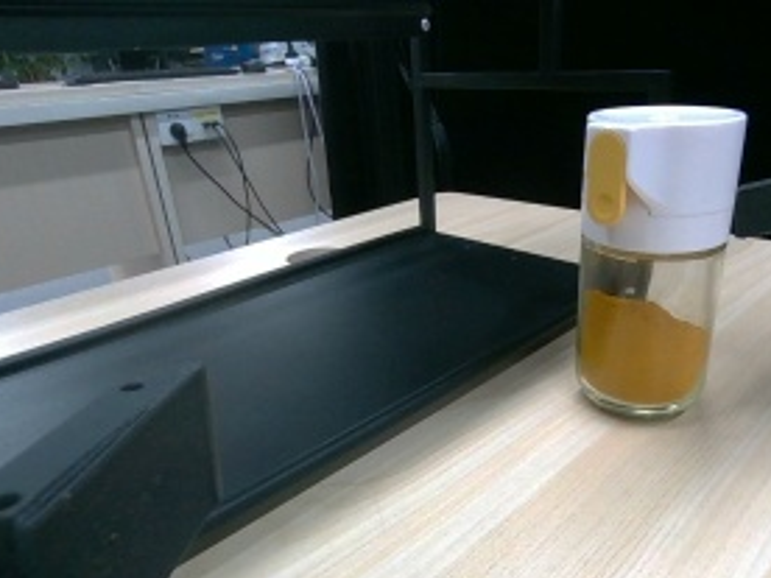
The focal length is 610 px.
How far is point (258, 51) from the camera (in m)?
1.953
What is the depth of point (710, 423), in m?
0.269
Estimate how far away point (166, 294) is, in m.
0.442
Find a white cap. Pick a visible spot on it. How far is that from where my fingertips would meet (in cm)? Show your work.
Where the fingertips would meet: at (512, 370), depth ≈ 11.2 cm
White cap: at (660, 146), depth ≈ 20.3 cm
Ahead = object depth − fingertip depth = 20.3 − 11.2 = 9.1 cm
Right of the fingertips ≈ 5.9 cm
Down from the fingertips ≈ -7.0 cm
Straight-line distance = √(ahead² + right² + down²) = √(9.1² + 5.9² + (-7.0)²) = 12.9 cm
